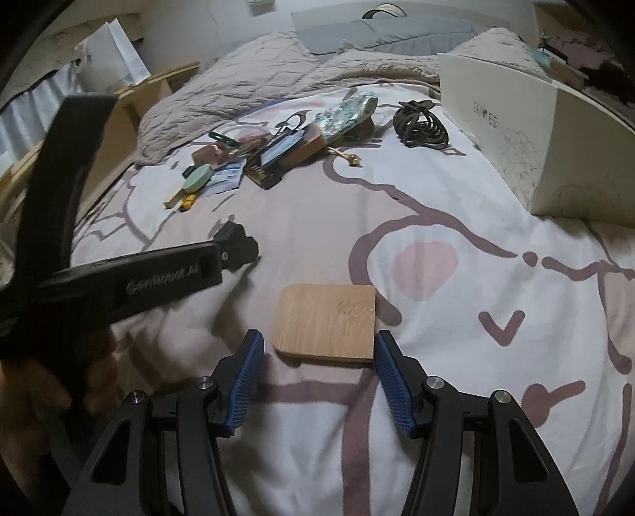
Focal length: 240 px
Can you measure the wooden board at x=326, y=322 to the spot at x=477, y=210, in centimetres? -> Estimated: 14.4 cm.
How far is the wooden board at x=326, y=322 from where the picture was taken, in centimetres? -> It's 12.0 cm away.
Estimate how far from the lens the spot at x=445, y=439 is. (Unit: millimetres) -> About 50 mm from the camera.
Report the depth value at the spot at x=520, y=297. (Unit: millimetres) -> It's about 104 mm away.
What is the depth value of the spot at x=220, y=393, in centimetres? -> 7.3 cm, roughly.
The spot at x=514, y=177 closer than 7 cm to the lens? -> no
